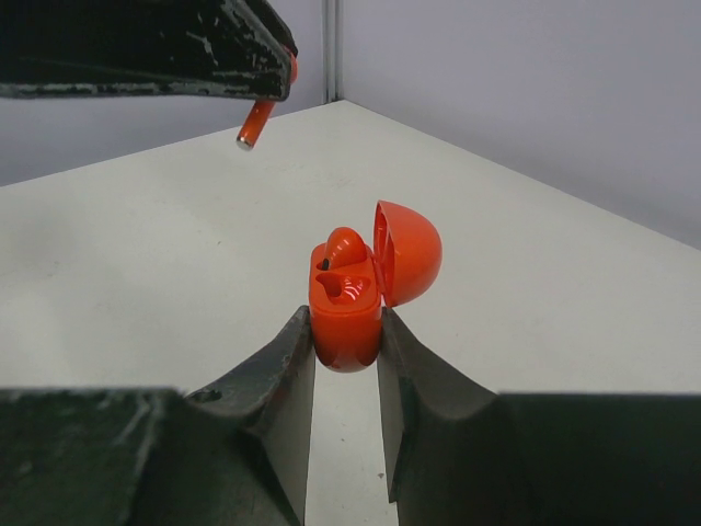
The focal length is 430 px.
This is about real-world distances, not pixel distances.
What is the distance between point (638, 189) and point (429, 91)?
360mm

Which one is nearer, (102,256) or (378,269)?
(378,269)

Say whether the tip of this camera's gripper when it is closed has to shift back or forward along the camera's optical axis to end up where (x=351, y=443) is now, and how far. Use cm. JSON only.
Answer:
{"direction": "forward", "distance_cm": 14.8}

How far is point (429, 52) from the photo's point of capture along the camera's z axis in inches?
27.42

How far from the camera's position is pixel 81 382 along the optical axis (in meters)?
0.33

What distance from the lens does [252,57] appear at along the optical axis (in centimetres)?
11.2

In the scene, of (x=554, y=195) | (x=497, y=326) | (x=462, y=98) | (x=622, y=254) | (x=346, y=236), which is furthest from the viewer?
(x=462, y=98)

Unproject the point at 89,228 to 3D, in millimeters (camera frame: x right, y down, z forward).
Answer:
(-304, -43, 488)

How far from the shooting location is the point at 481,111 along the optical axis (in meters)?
0.67

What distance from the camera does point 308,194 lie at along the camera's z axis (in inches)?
22.26

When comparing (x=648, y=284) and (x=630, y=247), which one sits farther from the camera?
(x=630, y=247)

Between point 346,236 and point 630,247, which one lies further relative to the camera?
point 630,247

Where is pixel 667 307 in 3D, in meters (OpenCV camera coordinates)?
(0.313, 0.041, 0.418)

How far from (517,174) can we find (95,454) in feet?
2.20

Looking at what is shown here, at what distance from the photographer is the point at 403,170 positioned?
2.064ft

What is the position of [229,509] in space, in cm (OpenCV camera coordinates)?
(-1.5, 3.0, 5.2)

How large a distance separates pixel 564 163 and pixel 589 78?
0.11 metres

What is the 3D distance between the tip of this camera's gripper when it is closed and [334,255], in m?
0.03

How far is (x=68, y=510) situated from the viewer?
0.03 meters

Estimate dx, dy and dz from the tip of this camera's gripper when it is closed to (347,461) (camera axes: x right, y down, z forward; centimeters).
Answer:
(-0.2, 11.5, 13.9)

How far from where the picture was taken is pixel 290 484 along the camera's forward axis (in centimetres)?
8.1

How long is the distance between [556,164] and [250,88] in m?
0.59

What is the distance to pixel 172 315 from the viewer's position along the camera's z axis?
388 mm

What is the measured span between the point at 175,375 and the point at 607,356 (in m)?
0.36

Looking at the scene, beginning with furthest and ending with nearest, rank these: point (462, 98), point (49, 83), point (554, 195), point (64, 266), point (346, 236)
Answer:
point (462, 98) > point (554, 195) > point (64, 266) > point (346, 236) > point (49, 83)

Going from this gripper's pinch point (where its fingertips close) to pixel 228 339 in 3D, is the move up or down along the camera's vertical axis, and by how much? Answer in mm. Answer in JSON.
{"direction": "down", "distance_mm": 46}

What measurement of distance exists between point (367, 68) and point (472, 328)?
61.7 cm
